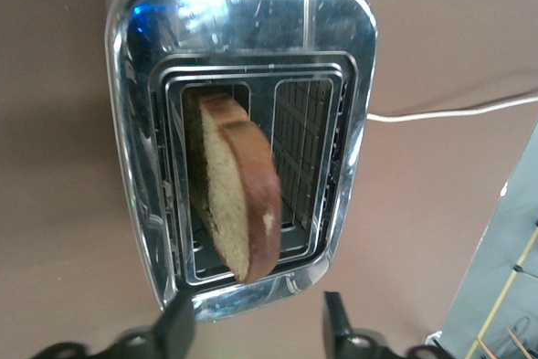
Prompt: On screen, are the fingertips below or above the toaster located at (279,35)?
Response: below

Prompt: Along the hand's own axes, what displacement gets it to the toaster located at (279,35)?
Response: 8 mm right, 132 mm up, 33 mm forward

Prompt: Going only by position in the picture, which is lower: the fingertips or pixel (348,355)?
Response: pixel (348,355)

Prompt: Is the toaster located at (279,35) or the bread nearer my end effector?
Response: the bread

